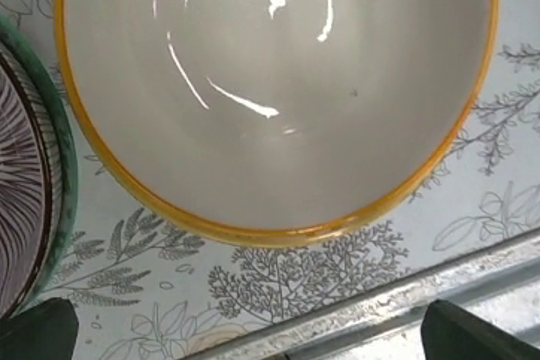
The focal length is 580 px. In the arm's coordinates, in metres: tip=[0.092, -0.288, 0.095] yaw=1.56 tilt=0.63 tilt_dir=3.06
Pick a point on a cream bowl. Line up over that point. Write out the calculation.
Cream bowl: at (276, 39)
Going straight down, the gripper lands at: (239, 235)
Error right in the picture ≈ 0.014 m
Error up in the picture ≈ 0.075 m
Picture right, in the arm's axes = (cos(yaw), sin(yaw)) = (cos(1.56), sin(1.56)) = (0.011, 1.000)
Picture up, in the arm's axes = (-sin(yaw), cos(yaw)) = (-1.000, 0.011)
Move = error right × picture right + error up × picture up = 0.014 × (0.011, 1.000) + 0.075 × (-1.000, 0.011) = (-0.075, 0.015) m
Target = tip + move = (0.092, -0.288) + (-0.075, 0.015) = (0.017, -0.273) m
Distance to move = √((-0.075)² + 0.015²) = 0.076 m
Lined up before the move (within 0.02 m)? 0.076 ≥ 0.02, so no
